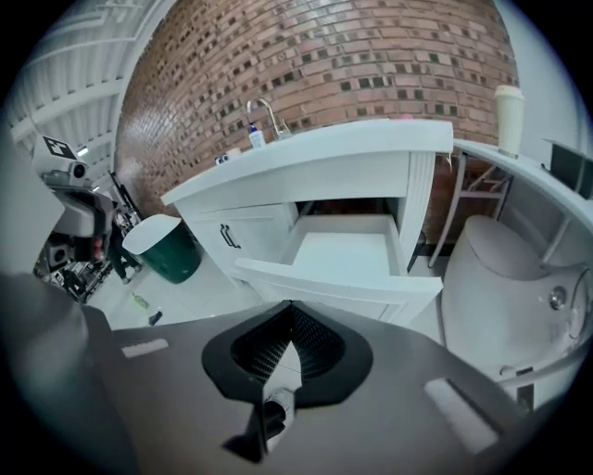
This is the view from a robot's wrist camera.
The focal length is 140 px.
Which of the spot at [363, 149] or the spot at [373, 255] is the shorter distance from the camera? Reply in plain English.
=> The spot at [363, 149] is in front.
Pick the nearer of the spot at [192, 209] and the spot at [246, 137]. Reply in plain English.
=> The spot at [192, 209] is closer to the camera.
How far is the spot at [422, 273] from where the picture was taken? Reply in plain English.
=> It's 71.0 centimeters away.
